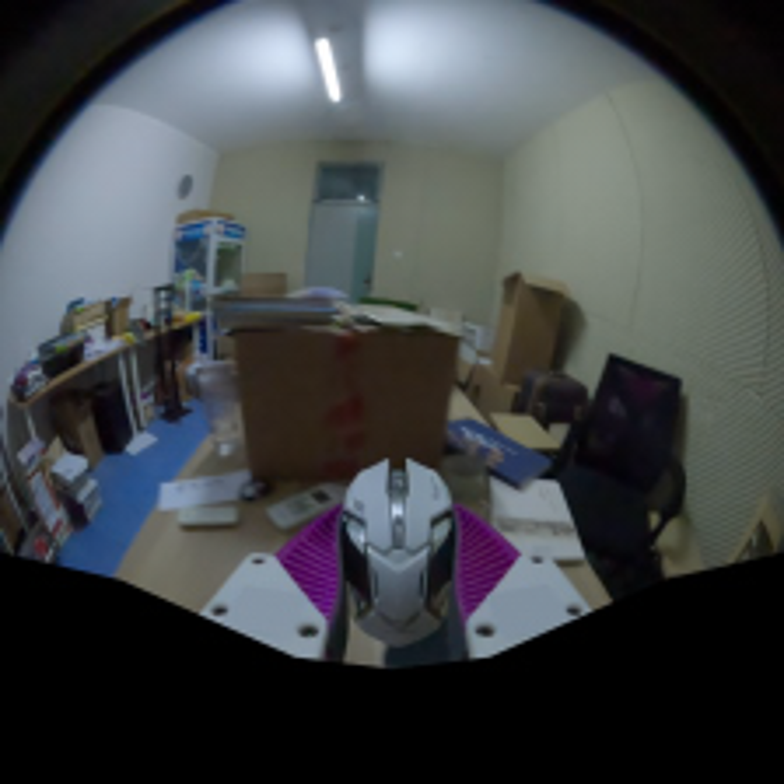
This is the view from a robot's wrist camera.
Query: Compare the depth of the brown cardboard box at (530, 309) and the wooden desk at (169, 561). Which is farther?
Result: the brown cardboard box
